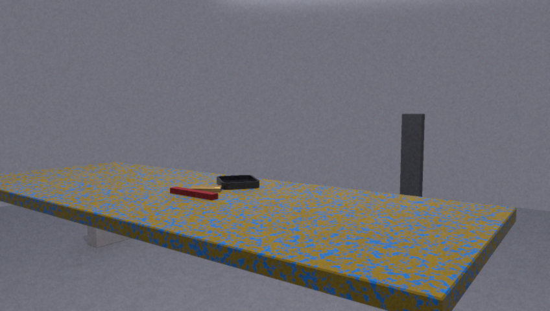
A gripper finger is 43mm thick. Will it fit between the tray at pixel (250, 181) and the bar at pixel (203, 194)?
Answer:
yes
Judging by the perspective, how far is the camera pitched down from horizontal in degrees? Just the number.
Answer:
6
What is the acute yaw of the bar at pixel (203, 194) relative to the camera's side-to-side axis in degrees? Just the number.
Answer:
37
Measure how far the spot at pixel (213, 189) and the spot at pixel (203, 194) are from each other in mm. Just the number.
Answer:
78
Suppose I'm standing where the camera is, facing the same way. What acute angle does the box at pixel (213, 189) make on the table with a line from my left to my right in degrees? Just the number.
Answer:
2
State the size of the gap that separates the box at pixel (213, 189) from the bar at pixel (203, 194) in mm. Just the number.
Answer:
14
